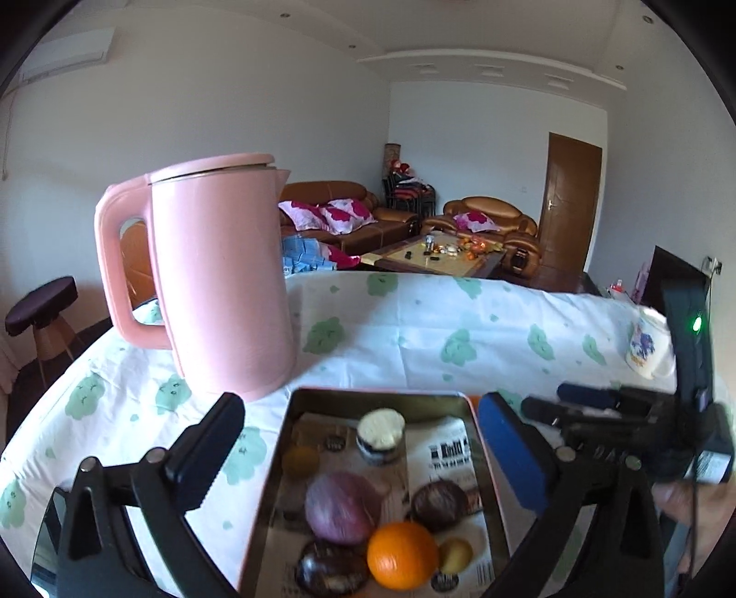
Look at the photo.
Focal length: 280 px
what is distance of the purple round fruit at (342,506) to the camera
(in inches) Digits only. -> 5.3
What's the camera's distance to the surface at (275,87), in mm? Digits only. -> 2115
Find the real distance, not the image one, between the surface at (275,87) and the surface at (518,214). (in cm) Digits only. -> 338.4
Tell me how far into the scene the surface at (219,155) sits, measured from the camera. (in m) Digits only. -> 1.989
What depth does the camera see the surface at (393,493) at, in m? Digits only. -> 0.182
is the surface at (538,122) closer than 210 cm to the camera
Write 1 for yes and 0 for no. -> 0
